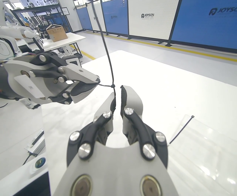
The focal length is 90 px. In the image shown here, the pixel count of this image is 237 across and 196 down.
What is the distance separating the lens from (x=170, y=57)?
171.6 centimetres

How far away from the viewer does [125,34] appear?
2.868 m

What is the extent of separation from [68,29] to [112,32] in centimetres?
254.1

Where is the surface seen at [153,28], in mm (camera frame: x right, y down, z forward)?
(884, -1698, 2158)

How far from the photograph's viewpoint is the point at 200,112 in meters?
0.242

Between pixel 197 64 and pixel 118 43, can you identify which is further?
pixel 118 43

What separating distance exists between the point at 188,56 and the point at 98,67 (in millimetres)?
1992

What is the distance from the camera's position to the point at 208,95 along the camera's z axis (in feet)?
0.908

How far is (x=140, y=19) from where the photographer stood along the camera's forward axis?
2.266 meters

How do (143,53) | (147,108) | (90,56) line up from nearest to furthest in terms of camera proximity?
(147,108) → (143,53) → (90,56)

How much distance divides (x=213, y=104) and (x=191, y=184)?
0.229 meters

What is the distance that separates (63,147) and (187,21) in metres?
2.611

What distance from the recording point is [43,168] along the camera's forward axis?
48.1 centimetres

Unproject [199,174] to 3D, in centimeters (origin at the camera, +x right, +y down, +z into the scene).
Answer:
(15.5, 15.6, 15.9)

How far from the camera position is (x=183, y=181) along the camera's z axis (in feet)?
0.508

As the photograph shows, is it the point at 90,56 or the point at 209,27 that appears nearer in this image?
the point at 209,27

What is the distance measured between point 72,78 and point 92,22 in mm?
5071

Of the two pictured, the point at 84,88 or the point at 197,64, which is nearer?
the point at 84,88

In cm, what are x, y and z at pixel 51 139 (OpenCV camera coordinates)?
(-19.9, 13.5, 23.9)

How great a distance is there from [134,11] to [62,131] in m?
3.154

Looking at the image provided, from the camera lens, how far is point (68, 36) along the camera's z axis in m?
1.492

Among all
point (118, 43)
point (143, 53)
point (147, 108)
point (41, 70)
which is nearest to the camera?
point (41, 70)

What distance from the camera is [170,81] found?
13.55 inches
